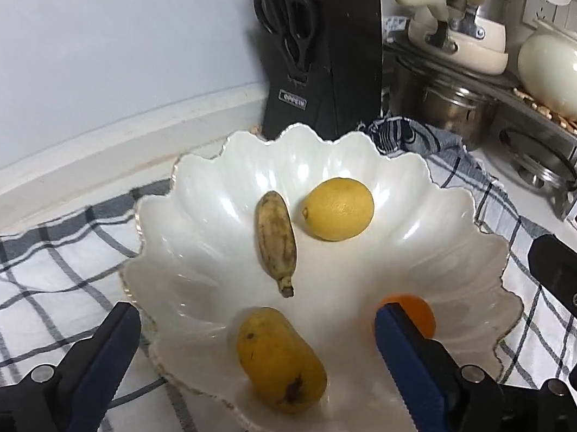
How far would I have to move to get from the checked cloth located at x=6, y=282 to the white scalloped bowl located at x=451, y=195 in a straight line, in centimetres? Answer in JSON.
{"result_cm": 42.1}
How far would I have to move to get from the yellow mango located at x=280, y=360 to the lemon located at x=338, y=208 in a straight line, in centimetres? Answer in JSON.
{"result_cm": 14.4}
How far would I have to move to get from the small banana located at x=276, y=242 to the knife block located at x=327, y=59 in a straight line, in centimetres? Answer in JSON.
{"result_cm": 20.6}
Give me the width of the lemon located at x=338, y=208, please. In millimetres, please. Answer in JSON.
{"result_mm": 64}
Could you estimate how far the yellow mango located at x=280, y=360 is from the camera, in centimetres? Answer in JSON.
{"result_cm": 17.0}
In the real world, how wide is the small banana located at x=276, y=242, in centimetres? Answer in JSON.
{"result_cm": 3.1}
